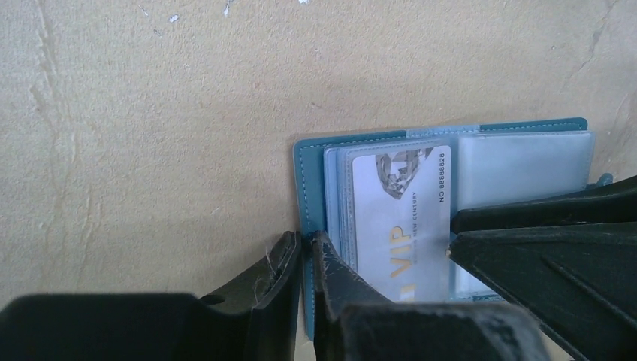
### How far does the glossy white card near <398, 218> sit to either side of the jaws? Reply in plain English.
Something like 4.4 cm to the right.

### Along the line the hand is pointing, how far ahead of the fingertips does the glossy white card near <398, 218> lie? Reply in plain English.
That'd be 1.2 cm.

